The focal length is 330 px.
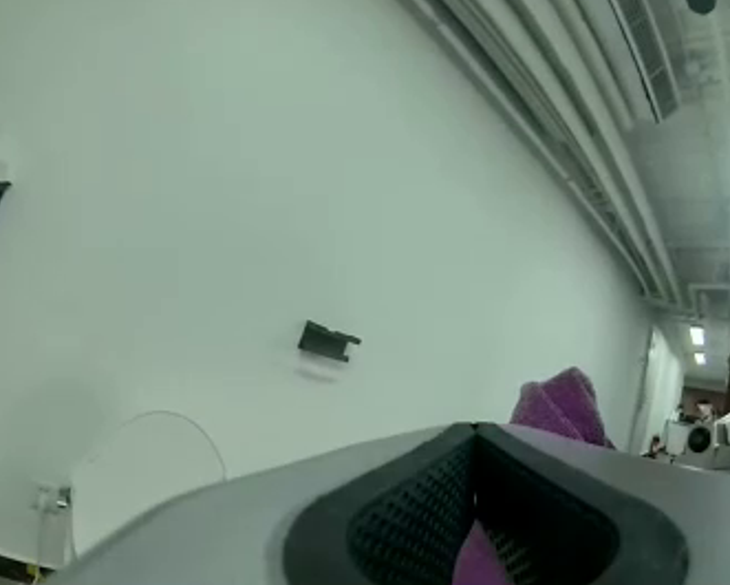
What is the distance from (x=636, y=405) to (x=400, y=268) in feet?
13.727

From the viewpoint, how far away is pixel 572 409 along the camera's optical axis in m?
0.128

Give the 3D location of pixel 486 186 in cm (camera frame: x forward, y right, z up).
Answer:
(157.2, 60.2, 54.8)

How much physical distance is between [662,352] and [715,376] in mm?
1266

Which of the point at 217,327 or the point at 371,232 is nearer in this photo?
the point at 217,327

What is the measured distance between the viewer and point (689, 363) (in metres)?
3.906

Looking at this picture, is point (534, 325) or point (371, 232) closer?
point (371, 232)

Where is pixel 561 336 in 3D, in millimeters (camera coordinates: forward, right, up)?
(2065, 1353, -341)

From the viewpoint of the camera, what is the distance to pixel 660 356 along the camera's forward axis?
12.090ft

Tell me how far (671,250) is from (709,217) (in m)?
0.750

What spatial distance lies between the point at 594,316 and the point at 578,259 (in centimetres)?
61.3

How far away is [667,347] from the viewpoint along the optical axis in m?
3.809

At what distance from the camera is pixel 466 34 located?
4.481 ft

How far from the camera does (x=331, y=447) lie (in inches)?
48.84

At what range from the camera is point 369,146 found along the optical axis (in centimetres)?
123.5

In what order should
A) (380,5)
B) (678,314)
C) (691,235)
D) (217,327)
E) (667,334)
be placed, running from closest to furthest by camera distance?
(217,327) < (380,5) < (691,235) < (678,314) < (667,334)

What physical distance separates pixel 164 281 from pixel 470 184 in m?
1.315

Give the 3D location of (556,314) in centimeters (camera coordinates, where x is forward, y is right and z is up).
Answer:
(200.9, 128.2, -17.3)

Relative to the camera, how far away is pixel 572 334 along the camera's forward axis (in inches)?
84.73

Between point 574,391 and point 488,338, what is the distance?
5.332 ft

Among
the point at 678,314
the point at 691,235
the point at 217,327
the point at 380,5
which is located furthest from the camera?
the point at 678,314

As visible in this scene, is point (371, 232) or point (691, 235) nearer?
point (371, 232)

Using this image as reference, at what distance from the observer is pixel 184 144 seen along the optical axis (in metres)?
0.935
